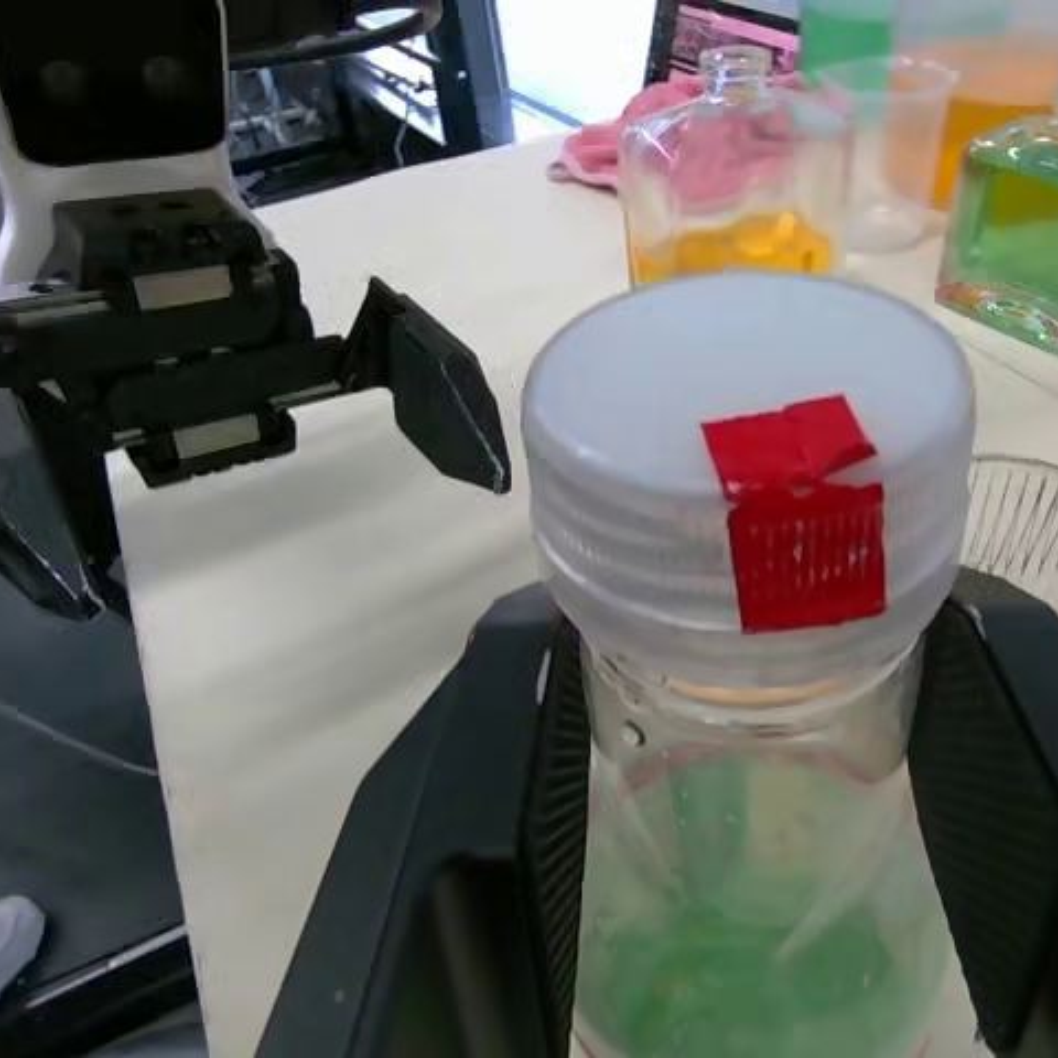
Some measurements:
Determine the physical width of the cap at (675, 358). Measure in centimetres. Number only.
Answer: 3.3
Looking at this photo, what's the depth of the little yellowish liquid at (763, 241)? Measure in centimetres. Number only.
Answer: 37.0
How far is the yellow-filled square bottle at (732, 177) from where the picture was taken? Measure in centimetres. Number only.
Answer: 35.9
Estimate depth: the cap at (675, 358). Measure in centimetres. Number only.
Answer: 7.2
